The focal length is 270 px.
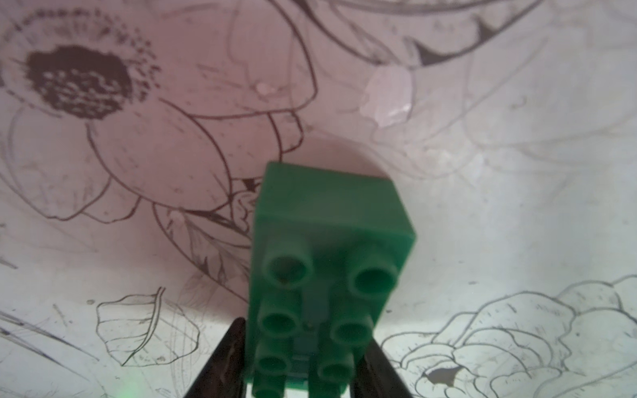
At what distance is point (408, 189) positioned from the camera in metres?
0.07

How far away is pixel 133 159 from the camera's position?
0.213 ft

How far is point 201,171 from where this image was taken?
0.221ft

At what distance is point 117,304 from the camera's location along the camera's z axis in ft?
0.32

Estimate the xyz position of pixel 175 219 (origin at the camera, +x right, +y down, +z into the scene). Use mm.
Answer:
(-41, 5, 75)

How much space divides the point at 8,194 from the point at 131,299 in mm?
47

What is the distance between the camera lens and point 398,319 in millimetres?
100

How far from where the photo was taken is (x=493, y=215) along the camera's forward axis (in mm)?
75

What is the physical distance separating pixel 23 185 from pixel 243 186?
61mm

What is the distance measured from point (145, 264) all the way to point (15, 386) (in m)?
0.13

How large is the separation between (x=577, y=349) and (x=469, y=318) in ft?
0.15

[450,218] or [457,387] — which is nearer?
[450,218]

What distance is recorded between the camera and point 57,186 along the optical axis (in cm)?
6.9

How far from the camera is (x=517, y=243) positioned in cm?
8.1

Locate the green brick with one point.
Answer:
(328,237)

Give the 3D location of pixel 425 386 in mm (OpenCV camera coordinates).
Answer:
(46, 77, 127)

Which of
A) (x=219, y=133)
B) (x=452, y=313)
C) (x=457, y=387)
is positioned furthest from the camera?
(x=457, y=387)

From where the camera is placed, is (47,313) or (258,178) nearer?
(258,178)
